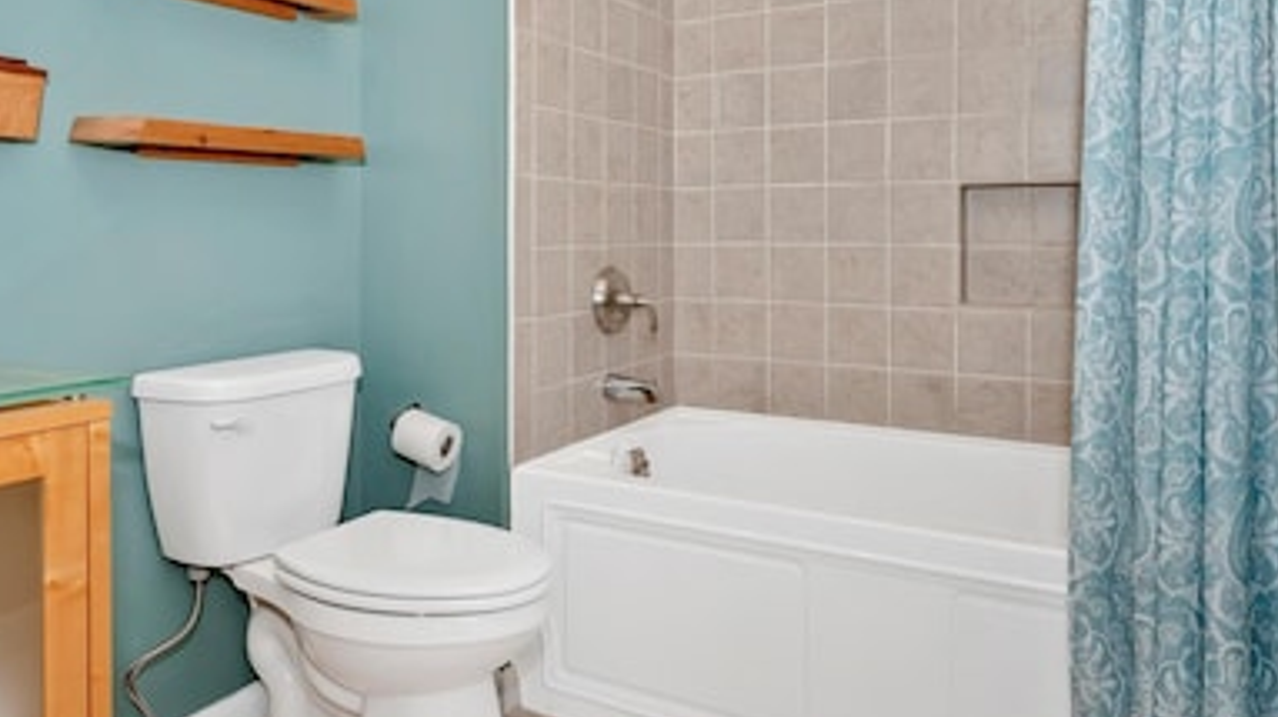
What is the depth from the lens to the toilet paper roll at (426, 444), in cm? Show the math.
Opposite edges: (391, 425), (459, 456)
Actual size across the line of sight ≈ 16.4 cm
Size in the image = √((459 - 391)² + (456 - 425)²) = 75 px
Focal length ≈ 990 px
Depth = focal length · actual size / size in the image = 990 · 16.4 / 75 = 216.5 cm
